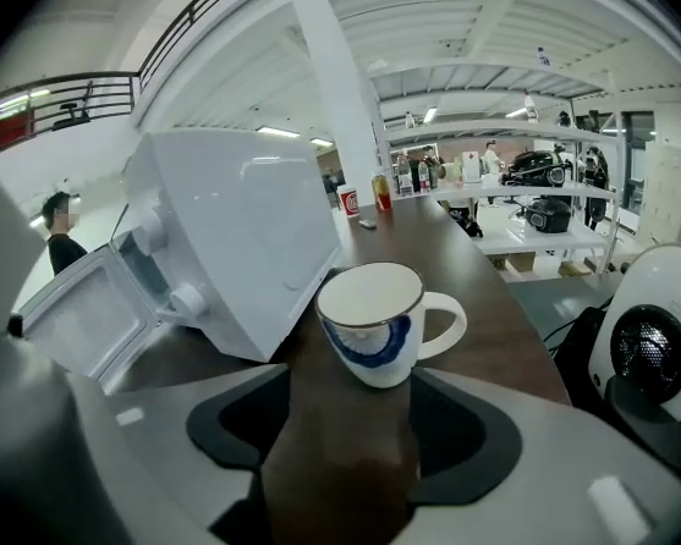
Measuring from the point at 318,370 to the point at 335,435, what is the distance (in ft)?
0.222

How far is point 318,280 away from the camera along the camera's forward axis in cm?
30.2

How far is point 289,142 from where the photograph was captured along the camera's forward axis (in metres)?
0.247

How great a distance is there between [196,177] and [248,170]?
0.065m

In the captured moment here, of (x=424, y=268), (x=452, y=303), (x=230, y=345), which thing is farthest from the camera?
(x=424, y=268)

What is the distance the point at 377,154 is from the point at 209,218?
1.106 m

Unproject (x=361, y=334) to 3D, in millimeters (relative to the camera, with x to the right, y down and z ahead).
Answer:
(12, 35, 100)

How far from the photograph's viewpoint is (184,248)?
0.412 feet

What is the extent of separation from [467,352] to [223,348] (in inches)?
10.54

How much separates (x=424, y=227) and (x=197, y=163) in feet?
1.550

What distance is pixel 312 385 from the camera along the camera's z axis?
158 mm

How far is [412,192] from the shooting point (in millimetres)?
1126

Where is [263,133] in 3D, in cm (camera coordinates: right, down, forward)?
(-9.7, -17.4, 19.5)

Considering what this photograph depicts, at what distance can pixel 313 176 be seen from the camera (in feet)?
1.031

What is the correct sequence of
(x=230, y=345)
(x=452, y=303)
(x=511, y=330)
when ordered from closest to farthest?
(x=452, y=303)
(x=511, y=330)
(x=230, y=345)

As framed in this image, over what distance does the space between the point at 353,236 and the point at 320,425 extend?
18.65 inches

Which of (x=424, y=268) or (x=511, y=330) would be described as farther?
(x=424, y=268)

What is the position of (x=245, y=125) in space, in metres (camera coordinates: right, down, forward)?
(-1.765, -2.715, 2.727)

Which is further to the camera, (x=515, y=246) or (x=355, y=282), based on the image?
(x=515, y=246)

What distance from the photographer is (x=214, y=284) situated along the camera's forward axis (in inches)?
5.43

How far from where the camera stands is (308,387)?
0.156 metres

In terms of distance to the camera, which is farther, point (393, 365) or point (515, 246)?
point (515, 246)

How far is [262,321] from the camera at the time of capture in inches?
7.10
